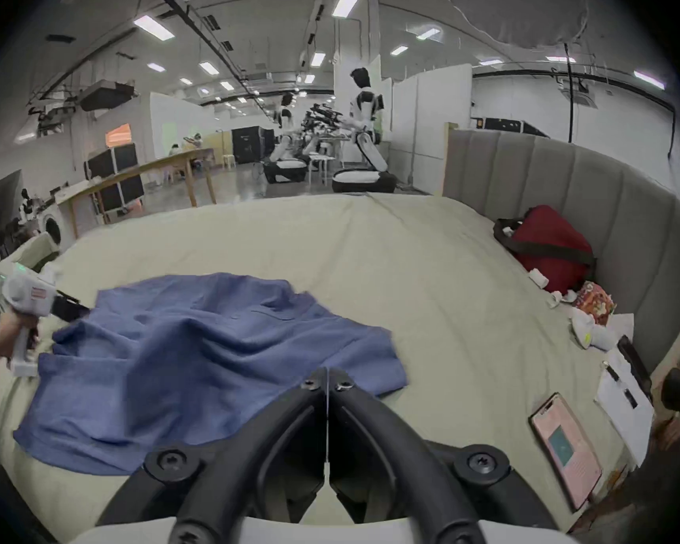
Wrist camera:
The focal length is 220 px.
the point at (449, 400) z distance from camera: 0.201 m.
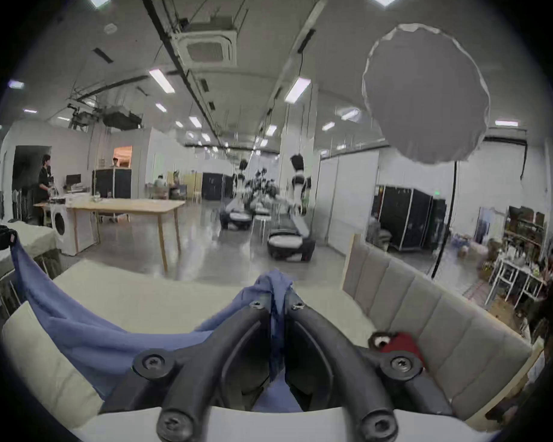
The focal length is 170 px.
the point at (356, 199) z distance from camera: 2.556 m.
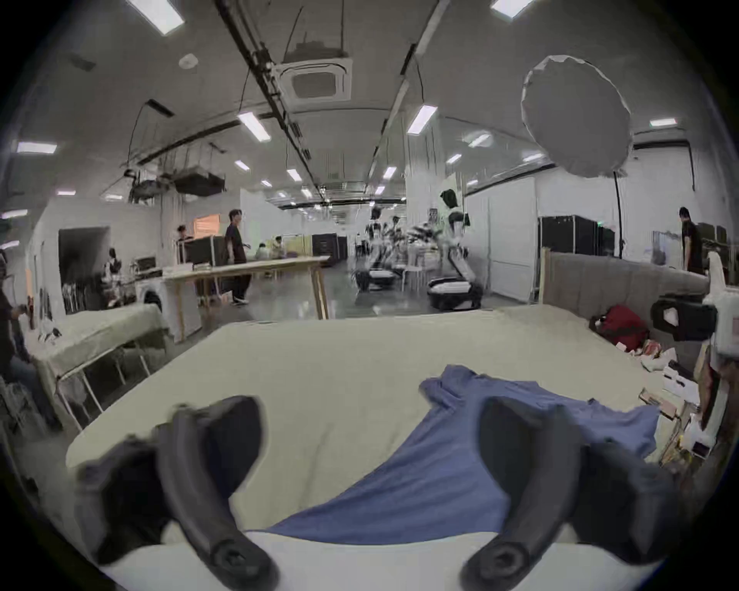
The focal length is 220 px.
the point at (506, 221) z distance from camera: 2.732 m.
